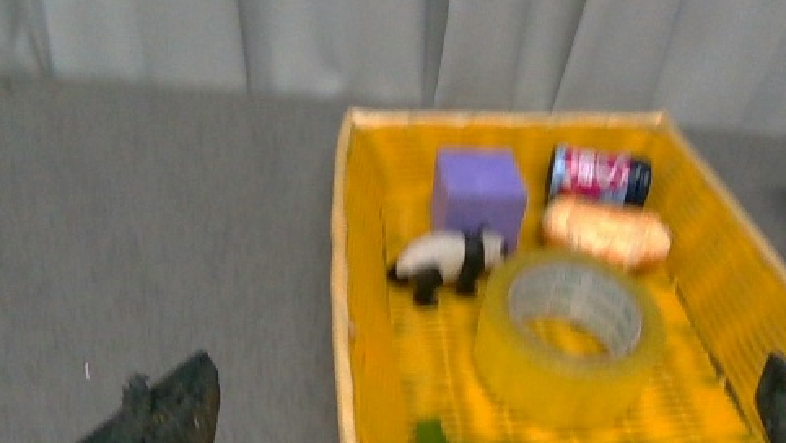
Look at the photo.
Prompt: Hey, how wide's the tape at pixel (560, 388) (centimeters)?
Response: 10.7

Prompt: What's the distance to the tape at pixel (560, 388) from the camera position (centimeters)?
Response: 37.3

